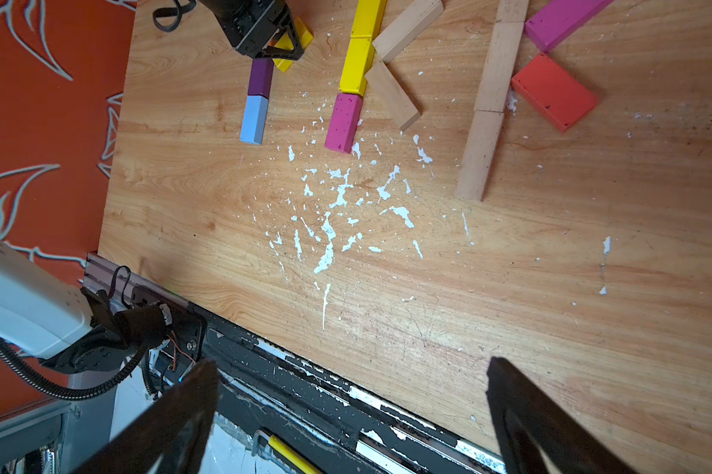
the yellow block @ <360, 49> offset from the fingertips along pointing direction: 0.308 m
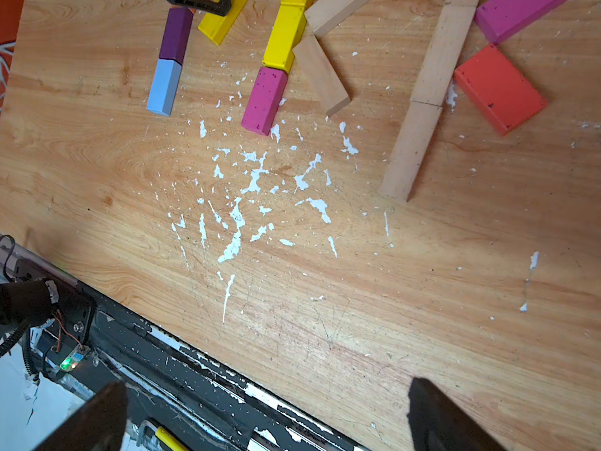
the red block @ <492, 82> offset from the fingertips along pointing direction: 0.189 m
